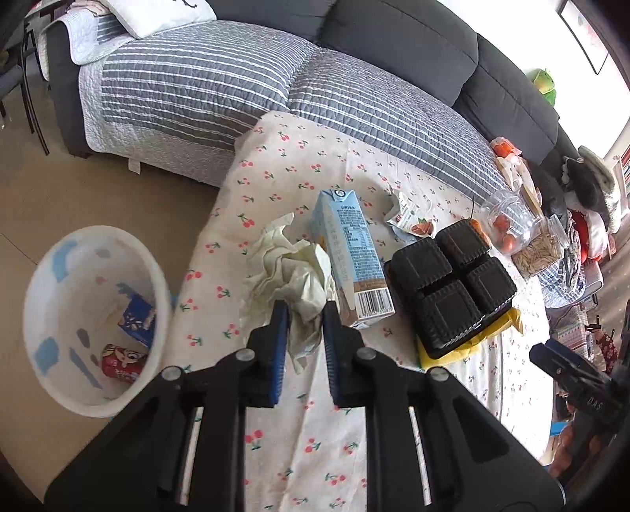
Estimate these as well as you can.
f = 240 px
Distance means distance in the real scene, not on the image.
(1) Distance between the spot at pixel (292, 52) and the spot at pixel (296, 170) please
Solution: 43.9 centimeters.
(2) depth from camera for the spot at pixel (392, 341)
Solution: 21.1 centimeters.
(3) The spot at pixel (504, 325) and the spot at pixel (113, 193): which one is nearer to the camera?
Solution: The spot at pixel (504, 325).
